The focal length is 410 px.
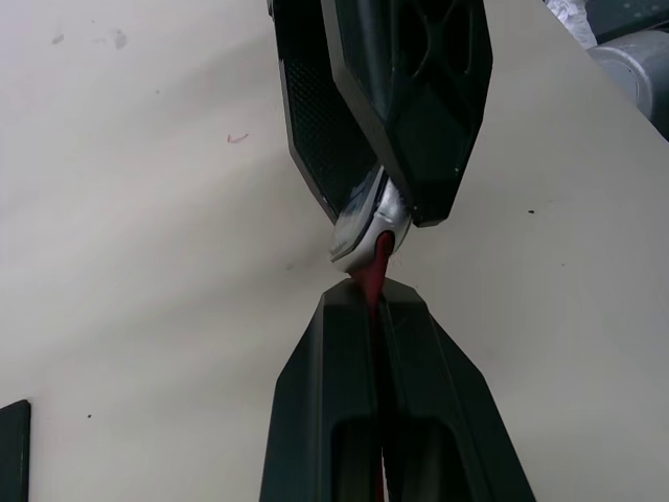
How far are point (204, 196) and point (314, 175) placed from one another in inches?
3.52

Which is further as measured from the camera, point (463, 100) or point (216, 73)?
point (216, 73)

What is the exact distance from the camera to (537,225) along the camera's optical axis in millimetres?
139

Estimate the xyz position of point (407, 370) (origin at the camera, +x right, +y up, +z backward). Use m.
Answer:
(0.011, -0.019, -0.065)

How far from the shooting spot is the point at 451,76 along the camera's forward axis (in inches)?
2.78

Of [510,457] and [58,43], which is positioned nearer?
[510,457]

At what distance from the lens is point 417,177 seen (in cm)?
7.2

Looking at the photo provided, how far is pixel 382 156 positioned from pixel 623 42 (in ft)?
1.056

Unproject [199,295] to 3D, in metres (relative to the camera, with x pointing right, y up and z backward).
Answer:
(-0.053, -0.017, -0.163)

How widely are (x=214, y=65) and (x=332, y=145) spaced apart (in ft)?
0.471

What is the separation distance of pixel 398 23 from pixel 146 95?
7.77 inches

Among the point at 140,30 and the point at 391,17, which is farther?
the point at 140,30

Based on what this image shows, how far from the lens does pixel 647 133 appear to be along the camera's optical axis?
144 millimetres

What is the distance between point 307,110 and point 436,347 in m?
0.073

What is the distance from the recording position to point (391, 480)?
0.219 feet

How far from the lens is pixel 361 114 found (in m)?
0.072

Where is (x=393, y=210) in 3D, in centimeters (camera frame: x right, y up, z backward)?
(1.1, 0.8, -8.0)

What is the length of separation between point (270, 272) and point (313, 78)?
74 millimetres

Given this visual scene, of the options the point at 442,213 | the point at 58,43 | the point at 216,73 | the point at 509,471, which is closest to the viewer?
the point at 509,471

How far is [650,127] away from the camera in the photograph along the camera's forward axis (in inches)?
5.68

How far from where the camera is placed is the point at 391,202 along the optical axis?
0.261ft

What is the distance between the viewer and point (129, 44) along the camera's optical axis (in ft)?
0.806

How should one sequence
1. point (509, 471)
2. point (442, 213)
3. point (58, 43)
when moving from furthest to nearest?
point (58, 43) → point (442, 213) → point (509, 471)
